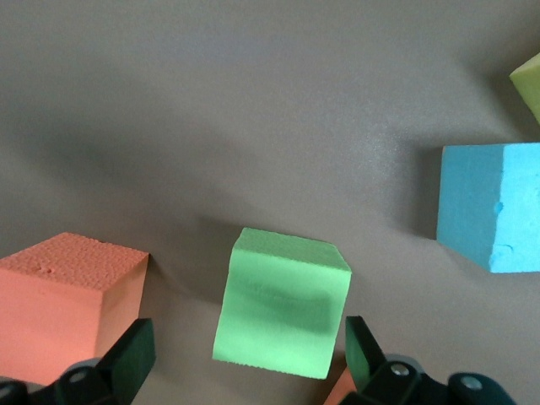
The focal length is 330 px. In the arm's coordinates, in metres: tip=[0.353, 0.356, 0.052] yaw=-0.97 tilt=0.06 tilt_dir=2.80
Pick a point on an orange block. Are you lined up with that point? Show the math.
Orange block: at (72, 287)
Where the gripper would land: (250, 322)
Gap right in the image ≈ -0.087 m
Gap up in the image ≈ 0.020 m
Image right, in the arm's axes = (cos(yaw), sin(yaw)) = (cos(-0.97), sin(-0.97)) = (0.565, -0.825)
Image up, in the arm's axes = (-sin(yaw), cos(yaw)) = (0.825, 0.565)
Move = gap right × image right + gap up × image up = -0.087 × (0.565, -0.825) + 0.020 × (0.825, 0.565) = (-0.033, 0.083) m
Goal = tip + move = (0.353, 0.356) + (-0.033, 0.083) = (0.320, 0.439) m
Distance to move = √((-0.033)² + 0.083²) = 0.089 m
Lined up (within 0.02 m)? 0.089 ≥ 0.02, so no
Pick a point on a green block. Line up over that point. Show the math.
Green block: at (288, 282)
Where the gripper would land: (250, 322)
Gap right in the image ≈ 0.019 m
Gap up in the image ≈ 0.023 m
Image right, in the arm's axes = (cos(yaw), sin(yaw)) = (cos(-0.97), sin(-0.97)) = (0.565, -0.825)
Image up, in the arm's axes = (-sin(yaw), cos(yaw)) = (0.825, 0.565)
Move = gap right × image right + gap up × image up = 0.019 × (0.565, -0.825) + 0.023 × (0.825, 0.565) = (0.030, -0.003) m
Goal = tip + move = (0.353, 0.356) + (0.030, -0.003) = (0.383, 0.353) m
Distance to move = √(0.030² + (-0.003)²) = 0.030 m
Lined up to begin with (within 0.02 m)? 0.030 ≥ 0.02, so no
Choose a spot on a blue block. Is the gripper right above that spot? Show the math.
Blue block: at (490, 181)
Where the gripper would land: (250, 322)
Gap right in the image ≈ 0.117 m
Gap up in the image ≈ 0.069 m
Image right, in the arm's axes = (cos(yaw), sin(yaw)) = (cos(-0.97), sin(-0.97)) = (0.565, -0.825)
Image up, in the arm's axes = (-sin(yaw), cos(yaw)) = (0.825, 0.565)
Move = gap right × image right + gap up × image up = 0.117 × (0.565, -0.825) + 0.069 × (0.825, 0.565) = (0.123, -0.058) m
Goal = tip + move = (0.353, 0.356) + (0.123, -0.058) = (0.476, 0.298) m
Distance to move = √(0.123² + (-0.058)²) = 0.136 m
Lined up (within 0.02 m)? 0.136 ≥ 0.02, so no
